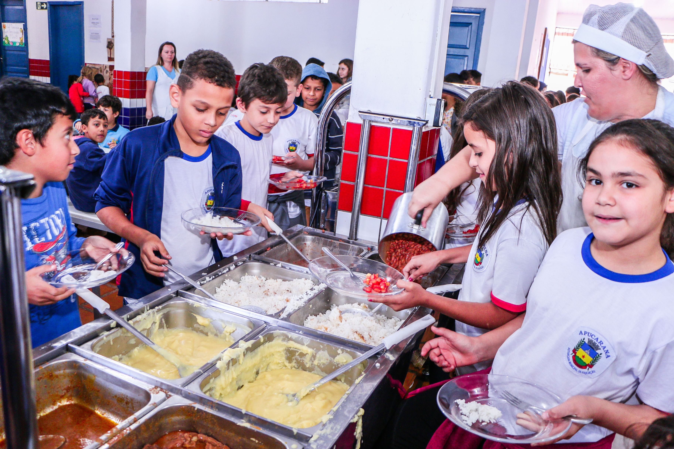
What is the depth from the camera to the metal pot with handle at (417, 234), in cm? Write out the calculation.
Opposite edges: (412, 192), (385, 262)
Actual size across the line of sight ≈ 29.2 cm
Size in the image = √((412 - 385)² + (262 - 192)²) = 75 px
Focal length ≈ 470 px
Distance = focal length · actual size / size in the image = 470 · 29.2 / 75 = 183.0 cm
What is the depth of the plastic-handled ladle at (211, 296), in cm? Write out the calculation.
Opposite edges: (168, 269), (264, 314)
Actual size across the line of sight ≈ 35.3 cm
Size in the image = √((264 - 168)² + (314 - 269)²) = 106 px
Distance = focal length · actual size / size in the image = 470 · 35.3 / 106 = 156.5 cm
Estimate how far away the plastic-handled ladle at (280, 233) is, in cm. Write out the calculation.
Opposite edges: (266, 218), (310, 262)
Actual size across the line of sight ≈ 25.1 cm
Size in the image = √((310 - 266)² + (262 - 218)²) = 62 px
Distance = focal length · actual size / size in the image = 470 · 25.1 / 62 = 190.3 cm
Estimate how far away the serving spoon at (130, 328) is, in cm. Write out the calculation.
Opposite edges: (76, 289), (190, 374)
Actual size across the line of sight ≈ 38.3 cm
Size in the image = √((190 - 76)² + (374 - 289)²) = 142 px
Distance = focal length · actual size / size in the image = 470 · 38.3 / 142 = 126.8 cm
